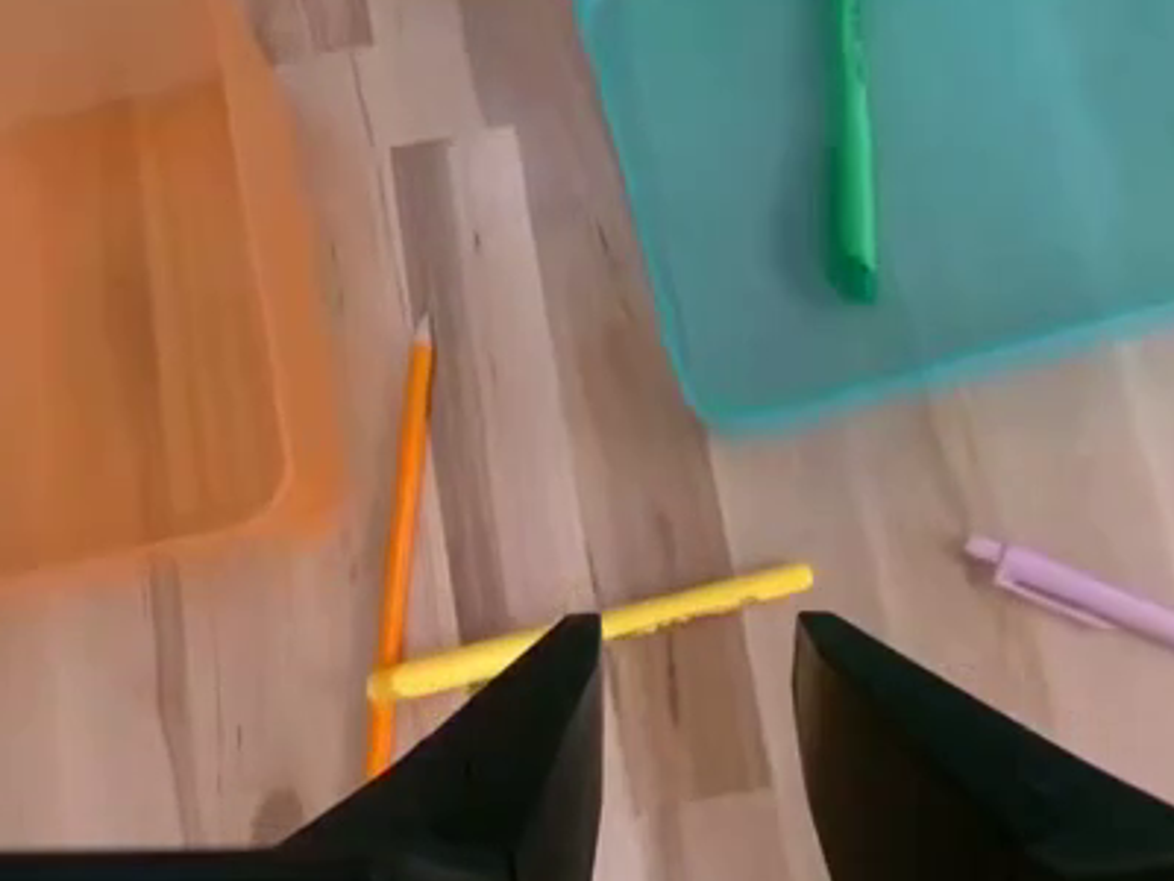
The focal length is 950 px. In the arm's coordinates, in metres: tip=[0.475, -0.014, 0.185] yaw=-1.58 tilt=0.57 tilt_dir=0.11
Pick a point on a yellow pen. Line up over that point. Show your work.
Yellow pen: at (697, 603)
Spot straight below the gripper: (703, 671)
Gap right in the image ~ -0.001 m
Gap up in the image ~ 0.020 m
Image right, in the arm's axes = (cos(yaw), sin(yaw)) = (cos(-1.58), sin(-1.58)) = (-0.009, -1.000)
Image up, in the arm's axes = (-sin(yaw), cos(yaw)) = (1.000, -0.009)
Move = gap right * image right + gap up * image up = -0.001 * (-0.009, -1.000) + 0.020 * (1.000, -0.009) = (0.020, 0.001) m
New position = tip + move = (0.475, -0.014) + (0.020, 0.001) = (0.495, -0.013) m
Distance to move = sqrt(0.020**2 + 0.001**2) = 0.02002 m
Already lined up (within 0.02 m)? 0.02002 >= 0.02, so no
